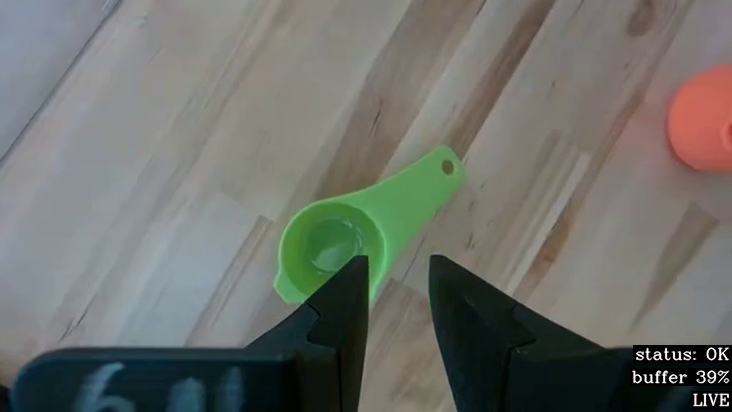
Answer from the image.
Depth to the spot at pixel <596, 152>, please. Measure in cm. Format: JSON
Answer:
{"value_cm": 27.9}
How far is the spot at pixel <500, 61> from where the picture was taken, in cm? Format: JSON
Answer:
{"value_cm": 26.4}
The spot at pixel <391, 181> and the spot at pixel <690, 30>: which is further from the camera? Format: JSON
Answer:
{"value": "spot at pixel <690, 30>"}
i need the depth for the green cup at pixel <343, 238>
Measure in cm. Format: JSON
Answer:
{"value_cm": 25.1}
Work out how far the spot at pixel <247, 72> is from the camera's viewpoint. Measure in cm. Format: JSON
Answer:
{"value_cm": 24.0}
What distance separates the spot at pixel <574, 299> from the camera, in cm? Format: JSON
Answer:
{"value_cm": 28.5}
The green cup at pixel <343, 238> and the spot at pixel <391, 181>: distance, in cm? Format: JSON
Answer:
{"value_cm": 5.4}
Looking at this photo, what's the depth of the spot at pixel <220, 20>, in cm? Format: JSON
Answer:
{"value_cm": 23.5}
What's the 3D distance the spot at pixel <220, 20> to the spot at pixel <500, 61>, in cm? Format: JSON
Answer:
{"value_cm": 19.2}
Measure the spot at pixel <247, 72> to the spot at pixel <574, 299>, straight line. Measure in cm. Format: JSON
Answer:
{"value_cm": 29.0}
